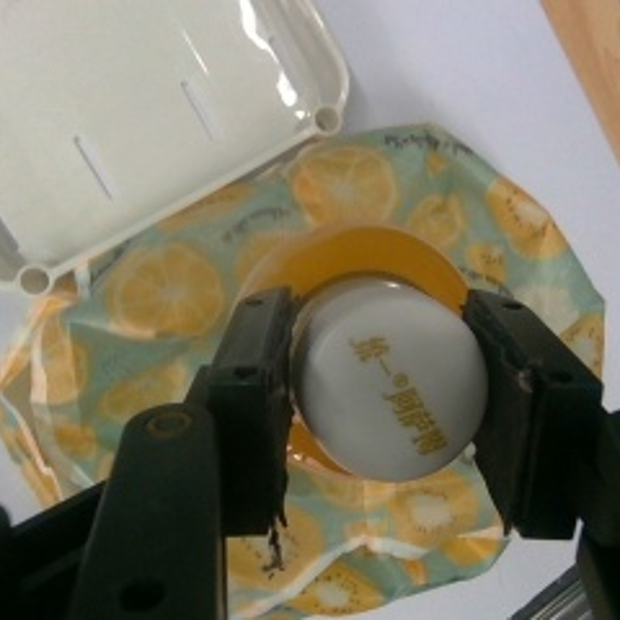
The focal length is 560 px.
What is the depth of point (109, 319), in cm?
22.8
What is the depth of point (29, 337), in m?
0.280
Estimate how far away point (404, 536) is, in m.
0.264
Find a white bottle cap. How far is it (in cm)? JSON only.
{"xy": [388, 370], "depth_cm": 8.6}
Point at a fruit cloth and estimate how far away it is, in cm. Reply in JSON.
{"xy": [114, 342], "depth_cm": 24.6}
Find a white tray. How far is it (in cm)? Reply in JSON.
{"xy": [63, 114], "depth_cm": 28.9}
